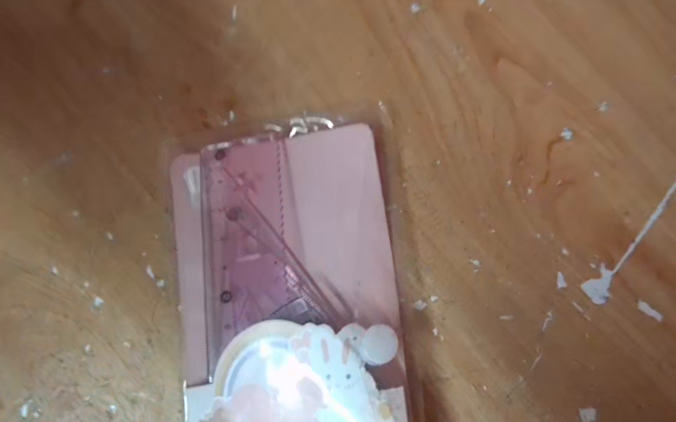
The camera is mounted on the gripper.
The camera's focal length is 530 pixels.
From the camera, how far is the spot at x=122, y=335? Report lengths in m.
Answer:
Around 0.214 metres
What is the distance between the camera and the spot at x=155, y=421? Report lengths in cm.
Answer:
Around 20.4 centimetres
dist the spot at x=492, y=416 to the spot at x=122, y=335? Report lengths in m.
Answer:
Around 0.139 metres
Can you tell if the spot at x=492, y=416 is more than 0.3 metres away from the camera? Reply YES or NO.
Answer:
NO
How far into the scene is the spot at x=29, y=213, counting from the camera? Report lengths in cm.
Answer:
Around 23.2 centimetres
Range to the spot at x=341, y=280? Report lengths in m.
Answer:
Around 0.202 metres
